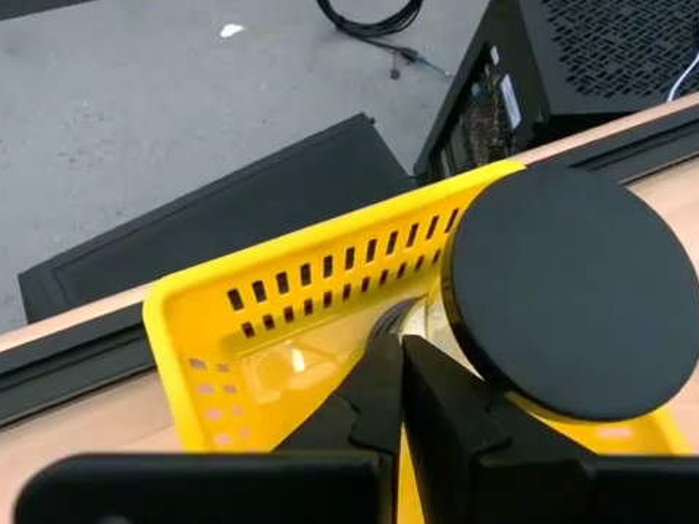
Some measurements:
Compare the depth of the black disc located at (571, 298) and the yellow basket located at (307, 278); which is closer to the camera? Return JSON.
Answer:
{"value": "black disc"}
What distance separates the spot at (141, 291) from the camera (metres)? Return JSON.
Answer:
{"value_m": 0.152}
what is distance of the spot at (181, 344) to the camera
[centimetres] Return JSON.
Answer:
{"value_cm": 11.8}
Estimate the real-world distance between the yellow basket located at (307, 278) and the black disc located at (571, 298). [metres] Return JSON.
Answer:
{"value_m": 0.081}
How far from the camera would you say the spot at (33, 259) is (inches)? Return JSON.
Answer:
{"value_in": 36.1}
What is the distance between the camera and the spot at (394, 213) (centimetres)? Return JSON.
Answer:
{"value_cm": 12.5}
